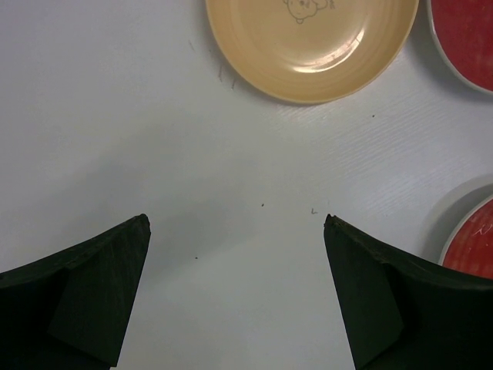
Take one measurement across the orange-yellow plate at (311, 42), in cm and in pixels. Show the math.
True size ≈ 16.9 cm
Edge pixels: (222, 52), (398, 52)
Apparent size = 398 - 222 = 176 px
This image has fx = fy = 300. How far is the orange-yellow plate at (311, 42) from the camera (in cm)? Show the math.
Distance from the camera = focal length * true size / apparent size = 300 * 16.9 / 176 = 28.8 cm
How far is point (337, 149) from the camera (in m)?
0.330
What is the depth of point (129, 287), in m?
0.124
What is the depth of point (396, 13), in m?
0.292
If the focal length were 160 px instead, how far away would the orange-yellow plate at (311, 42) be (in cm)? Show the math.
Distance from the camera = focal length * true size / apparent size = 160 * 16.9 / 176 = 15.4 cm
